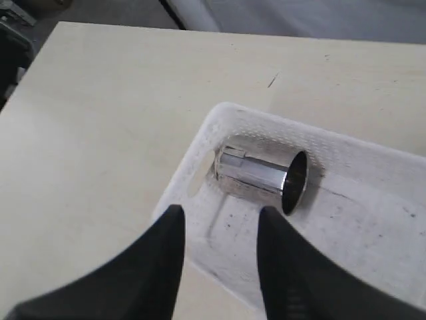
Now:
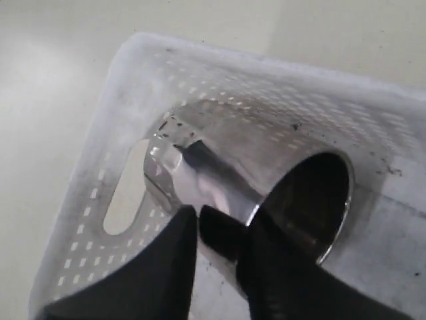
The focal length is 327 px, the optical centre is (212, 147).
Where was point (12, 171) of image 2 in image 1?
[49, 184]
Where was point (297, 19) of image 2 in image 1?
[280, 107]
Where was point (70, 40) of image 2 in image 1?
[120, 97]
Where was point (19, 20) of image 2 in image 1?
[63, 75]
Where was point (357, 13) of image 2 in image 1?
[308, 109]
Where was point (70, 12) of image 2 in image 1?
[120, 79]
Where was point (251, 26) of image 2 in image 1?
[255, 107]
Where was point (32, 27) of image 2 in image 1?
[78, 83]
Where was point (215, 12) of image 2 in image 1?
[235, 97]
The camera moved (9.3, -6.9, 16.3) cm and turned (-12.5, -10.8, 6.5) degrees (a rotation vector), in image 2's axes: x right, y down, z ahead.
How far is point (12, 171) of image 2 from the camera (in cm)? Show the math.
Same point in image 1: (49, 184)
Lens distortion: small
With the camera's turn undone = (49, 184) rotated by (12.5, 10.8, -6.5) degrees = (122, 126)
Shift in x = 122 − 12 = 110 px
Pixels from centre = 122 − 212 = -90 px
Depth = (focal length × move right − pixels from centre × move ahead) / shift = (327 × 9.3 − (-90) × 16.3) / 110 = (3041.1 − (-1467)) / 110 = 4508.1 / 110 = 41.0 cm
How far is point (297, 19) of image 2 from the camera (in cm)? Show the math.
Same point in image 1: (280, 107)
Lens distortion: small
With the camera's turn undone = (280, 107) rotated by (12.5, 10.8, -6.5) degrees = (344, 14)
Shift in x = 344 − 297 = 47 px
Pixels from centre = 344 − 212 = 132 px
Depth = (focal length × move right − pixels from centre × move ahead) / shift = (327 × 9.3 − 132 × 16.3) / 47 = (3041.1 − 2151.6) / 47 = 889.5 / 47 = 18.9 cm
